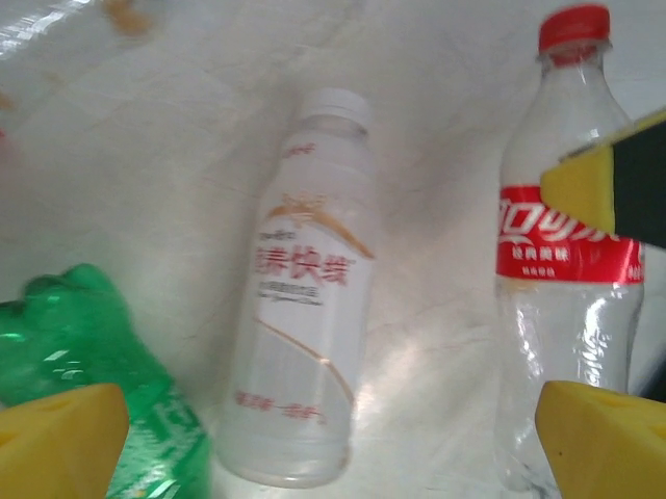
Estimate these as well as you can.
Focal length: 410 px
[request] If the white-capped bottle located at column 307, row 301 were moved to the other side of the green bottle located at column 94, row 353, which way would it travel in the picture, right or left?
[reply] Left.
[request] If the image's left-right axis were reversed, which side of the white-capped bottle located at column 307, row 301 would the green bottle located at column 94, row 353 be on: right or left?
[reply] Right.
